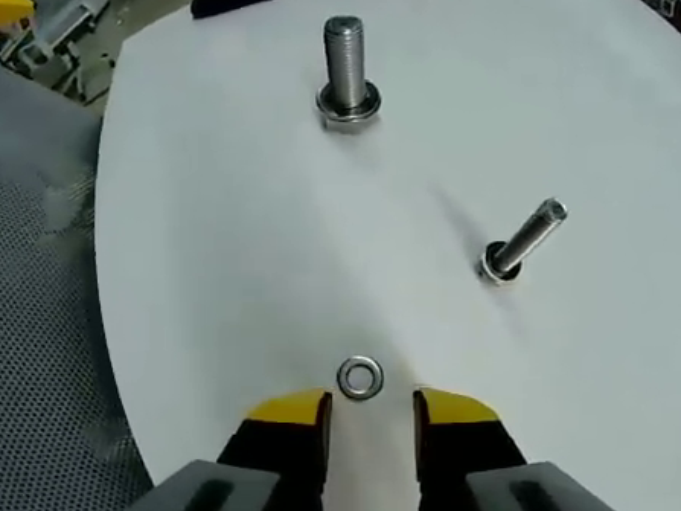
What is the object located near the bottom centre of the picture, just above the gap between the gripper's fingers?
It is a small metal ring that resembles a washer.
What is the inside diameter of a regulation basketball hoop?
18 inches (about 46 cm).
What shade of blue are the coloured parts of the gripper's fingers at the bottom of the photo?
They are yellow, not blue.
How far does the camera sit from point (x=547, y=115)?
6.9 in from the camera.
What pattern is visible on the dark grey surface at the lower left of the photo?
It has a fine, mesh-like pattern of small dots.
Which one is farther, camera-wise: the thin silver threaded stud at (x=521, y=243) or the small flat silver metal washer at (x=360, y=380)?
My answer is the small flat silver metal washer.
What's the z-distance of point (x=367, y=313) from the camera?
Roughly 5.5 in from the viewpoint.
